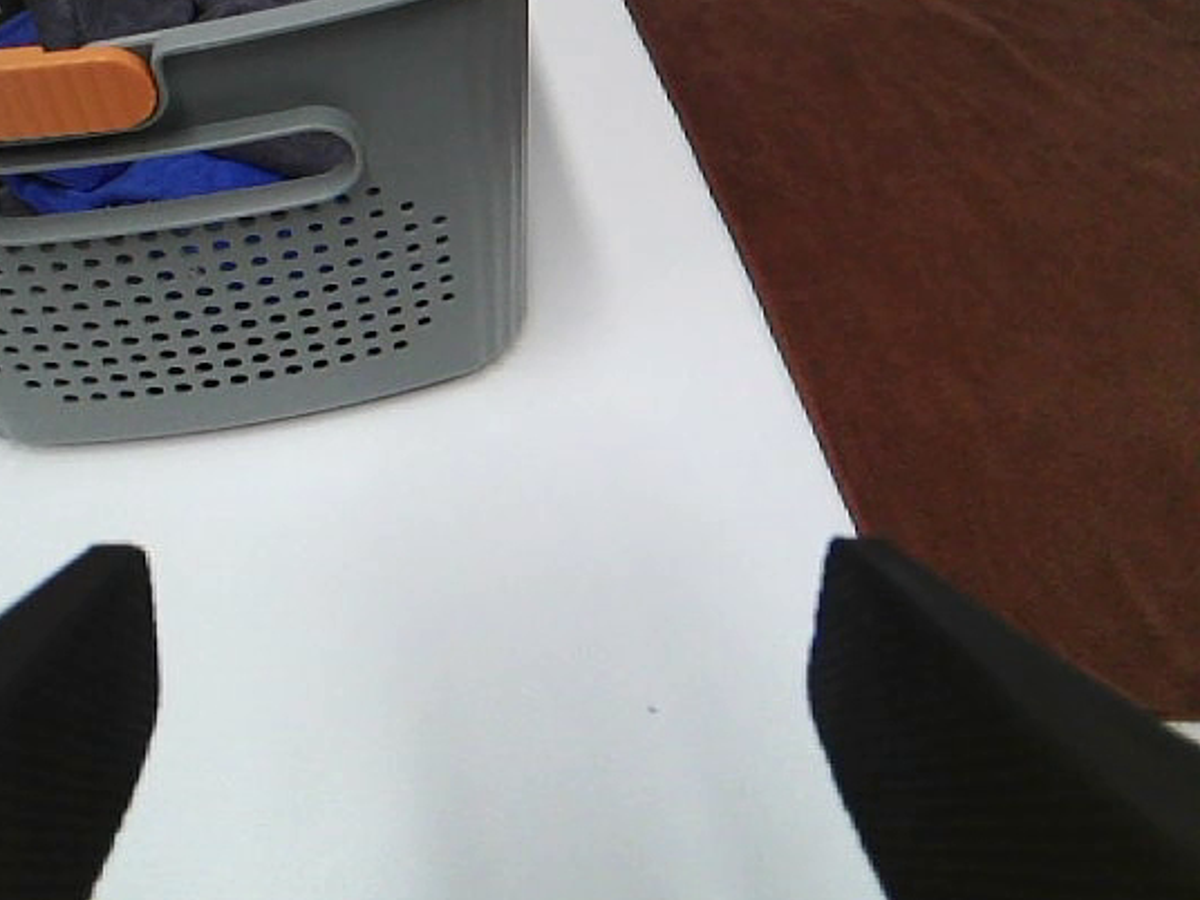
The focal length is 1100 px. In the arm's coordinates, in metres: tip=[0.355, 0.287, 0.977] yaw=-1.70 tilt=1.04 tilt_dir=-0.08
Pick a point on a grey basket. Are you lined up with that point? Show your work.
Grey basket: pixel (218, 287)
Where the gripper would land if lowered straight down: below the picture
Gap right in the picture ≈ -0.098 m
Gap up in the picture ≈ 0.193 m
Picture right, in the arm's axes = (cos(yaw), sin(yaw)) = (cos(-1.70), sin(-1.70)) = (-0.129, -0.992)
Picture up, in the arm's axes = (-sin(yaw), cos(yaw)) = (0.992, -0.129)
Move = gap right * picture right + gap up * picture up = -0.098 * (-0.129, -0.992) + 0.193 * (0.992, -0.129) = (0.204, 0.072) m
New position = tip + move = (0.355, 0.287) + (0.204, 0.072) = (0.559, 0.359) m
Distance to move = sqrt(0.204^2 + 0.072^2) = 0.216 m
Lined up (within 0.02 m)? 0.216 >= 0.02, so no
